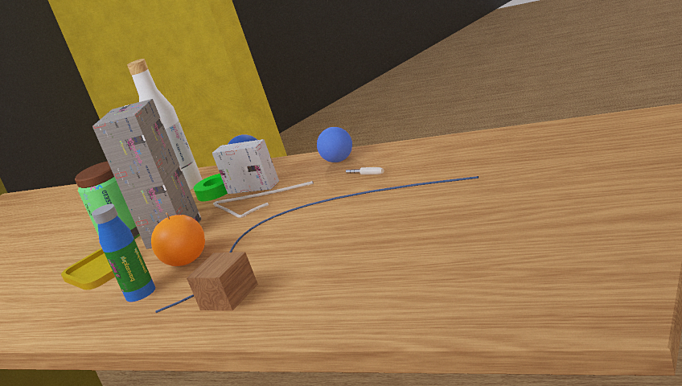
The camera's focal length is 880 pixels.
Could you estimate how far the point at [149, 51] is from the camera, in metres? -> approx. 3.69 m
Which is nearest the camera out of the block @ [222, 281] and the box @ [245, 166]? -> the block
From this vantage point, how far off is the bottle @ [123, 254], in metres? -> approx. 1.13 m
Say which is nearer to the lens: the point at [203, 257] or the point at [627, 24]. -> the point at [203, 257]
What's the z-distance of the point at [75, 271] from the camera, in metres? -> approx. 1.31 m
